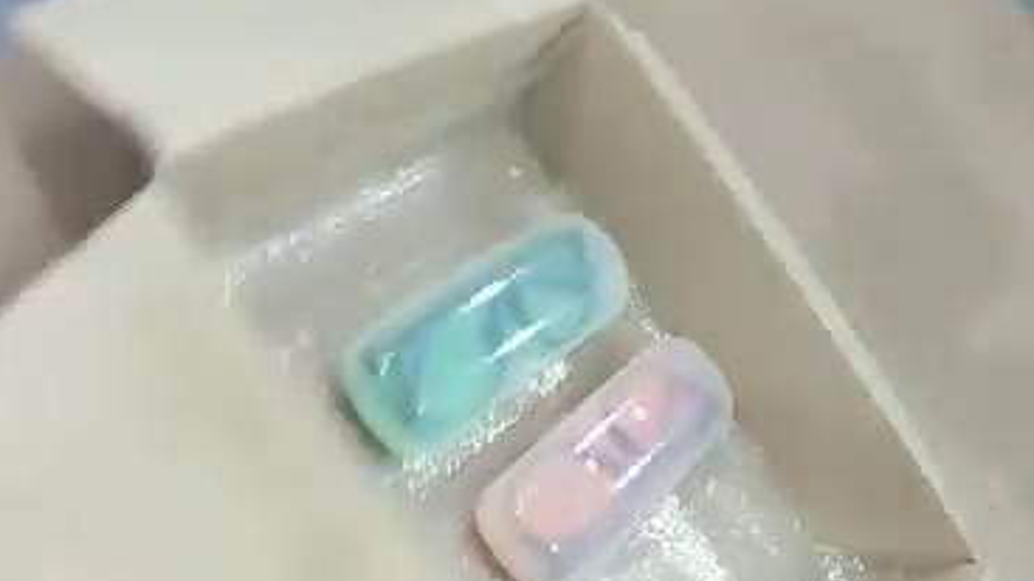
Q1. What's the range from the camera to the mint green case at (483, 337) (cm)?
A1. Approximately 45.8 cm.

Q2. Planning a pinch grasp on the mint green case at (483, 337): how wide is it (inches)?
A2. Looks like 2.5 in.

